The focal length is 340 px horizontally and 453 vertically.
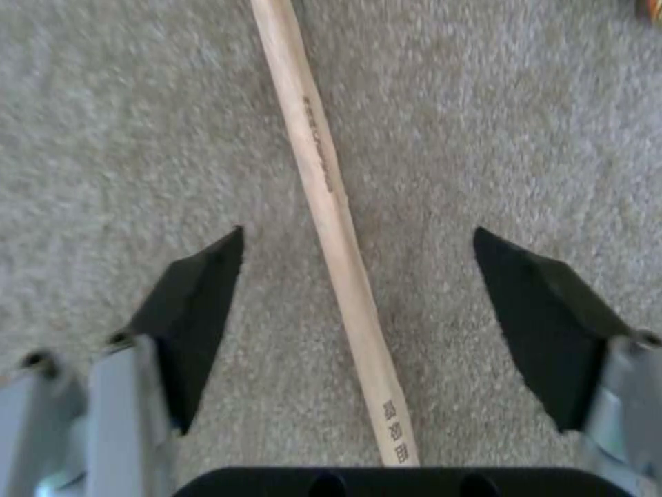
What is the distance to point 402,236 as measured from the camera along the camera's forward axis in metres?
0.150

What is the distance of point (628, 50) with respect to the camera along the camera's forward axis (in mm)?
159

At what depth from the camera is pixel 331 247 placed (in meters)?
0.143

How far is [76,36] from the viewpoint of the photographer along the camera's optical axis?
15.4 centimetres

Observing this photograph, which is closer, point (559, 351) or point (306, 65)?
point (559, 351)

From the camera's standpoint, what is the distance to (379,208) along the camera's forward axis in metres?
0.151

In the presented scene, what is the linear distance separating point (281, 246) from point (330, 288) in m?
0.026

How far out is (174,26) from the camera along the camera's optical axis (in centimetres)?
15.5

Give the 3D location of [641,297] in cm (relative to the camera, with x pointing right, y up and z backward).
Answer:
(14.0, -1.7, -15.0)

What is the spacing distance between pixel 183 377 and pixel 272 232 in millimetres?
74

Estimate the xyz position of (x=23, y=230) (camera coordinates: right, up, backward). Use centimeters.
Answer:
(-13.6, 0.5, -14.7)

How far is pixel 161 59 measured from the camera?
154mm

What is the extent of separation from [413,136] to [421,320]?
0.205ft

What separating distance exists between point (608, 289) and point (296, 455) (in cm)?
15.0

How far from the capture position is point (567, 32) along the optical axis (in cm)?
15.8

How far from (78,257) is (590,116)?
0.782 feet

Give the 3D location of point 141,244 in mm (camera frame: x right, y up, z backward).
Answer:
(-84, 1, -147)

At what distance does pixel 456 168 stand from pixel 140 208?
143mm

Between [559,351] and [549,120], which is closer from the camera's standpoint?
[559,351]

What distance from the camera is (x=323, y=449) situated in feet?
0.469
